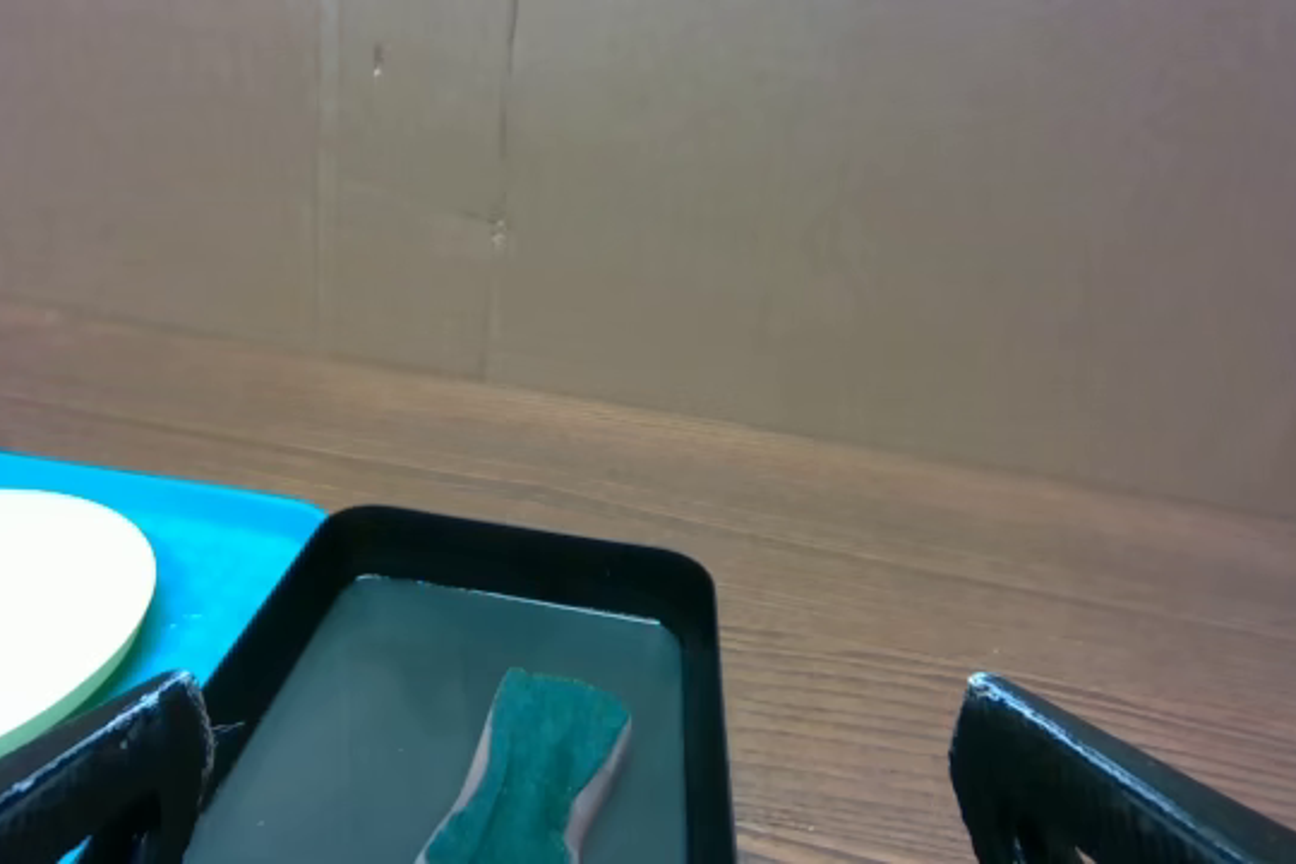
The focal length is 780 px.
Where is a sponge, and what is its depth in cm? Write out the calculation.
Location: (560, 723)
Edge pixels: (473, 761), (594, 813)
Apparent size = sqrt((594 - 473)^2 + (813 - 761)^2) = 132 px
Real size: about 4.6 cm
Distance from the camera = focal length * real size / apparent size = 780 * 4.6 / 132 = 27.2 cm
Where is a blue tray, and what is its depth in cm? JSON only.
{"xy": [229, 536], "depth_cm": 41.5}
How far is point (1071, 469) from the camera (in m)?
0.615
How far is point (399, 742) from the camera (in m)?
0.307
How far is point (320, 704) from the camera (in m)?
0.320
